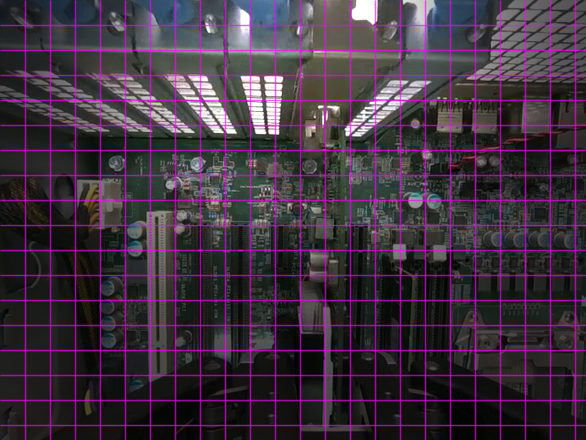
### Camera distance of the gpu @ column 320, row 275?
14.2 centimetres.

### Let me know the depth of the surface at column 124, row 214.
18.7 centimetres.

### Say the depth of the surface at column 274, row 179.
19.1 centimetres.

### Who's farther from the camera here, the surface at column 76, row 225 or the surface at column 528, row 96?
The surface at column 528, row 96.

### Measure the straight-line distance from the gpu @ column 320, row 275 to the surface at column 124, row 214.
11.2 centimetres.

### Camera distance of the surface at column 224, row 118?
14.7 centimetres.

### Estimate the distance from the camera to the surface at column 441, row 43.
8.4 centimetres.

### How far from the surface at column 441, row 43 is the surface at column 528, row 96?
11.3 centimetres.

